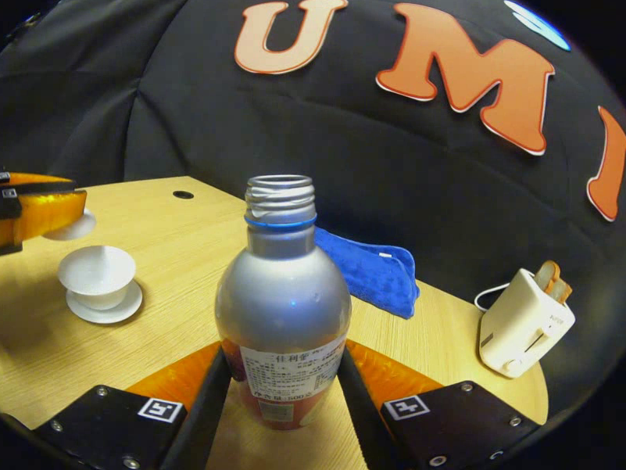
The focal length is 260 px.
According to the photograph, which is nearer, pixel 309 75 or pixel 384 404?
pixel 384 404

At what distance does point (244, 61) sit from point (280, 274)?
0.672 meters

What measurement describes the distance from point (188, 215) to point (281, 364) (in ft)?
1.592

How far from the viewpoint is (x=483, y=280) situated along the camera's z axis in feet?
1.522

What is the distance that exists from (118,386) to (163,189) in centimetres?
59.4

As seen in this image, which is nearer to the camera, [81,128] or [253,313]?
[253,313]

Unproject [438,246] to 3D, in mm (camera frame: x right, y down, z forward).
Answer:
(267, 28, 488)

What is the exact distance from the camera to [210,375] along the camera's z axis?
0.096 m

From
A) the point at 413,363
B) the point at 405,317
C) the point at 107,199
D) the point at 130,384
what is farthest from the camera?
the point at 107,199

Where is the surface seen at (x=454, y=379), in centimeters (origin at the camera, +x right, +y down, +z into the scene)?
(21.2, 23.0, 25.8)

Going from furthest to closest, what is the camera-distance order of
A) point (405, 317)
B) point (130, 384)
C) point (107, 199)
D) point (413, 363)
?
point (107, 199), point (405, 317), point (413, 363), point (130, 384)

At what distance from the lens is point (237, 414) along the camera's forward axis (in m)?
0.155

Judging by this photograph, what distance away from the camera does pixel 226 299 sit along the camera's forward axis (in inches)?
3.64

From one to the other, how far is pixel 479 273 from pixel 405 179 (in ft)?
0.944

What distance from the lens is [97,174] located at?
602mm

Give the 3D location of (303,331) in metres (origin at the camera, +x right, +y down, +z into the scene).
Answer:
(-0.003, 0.040, 0.086)

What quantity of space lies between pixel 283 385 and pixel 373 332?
267 mm

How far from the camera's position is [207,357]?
0.376 feet

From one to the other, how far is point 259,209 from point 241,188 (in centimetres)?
59.7

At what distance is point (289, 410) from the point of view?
110 millimetres

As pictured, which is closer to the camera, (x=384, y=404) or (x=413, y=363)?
(x=384, y=404)

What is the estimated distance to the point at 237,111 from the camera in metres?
0.548

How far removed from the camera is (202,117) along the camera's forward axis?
1.951 ft
